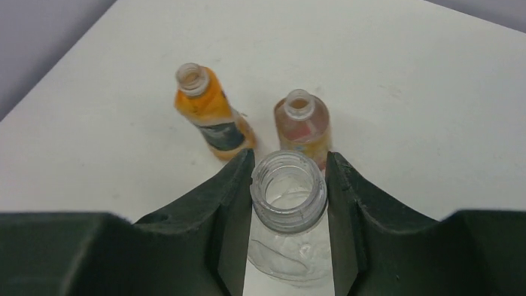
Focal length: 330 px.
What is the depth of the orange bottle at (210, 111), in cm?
35.4
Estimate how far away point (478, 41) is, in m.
0.560
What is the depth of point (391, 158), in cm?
48.6
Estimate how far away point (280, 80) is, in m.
0.561
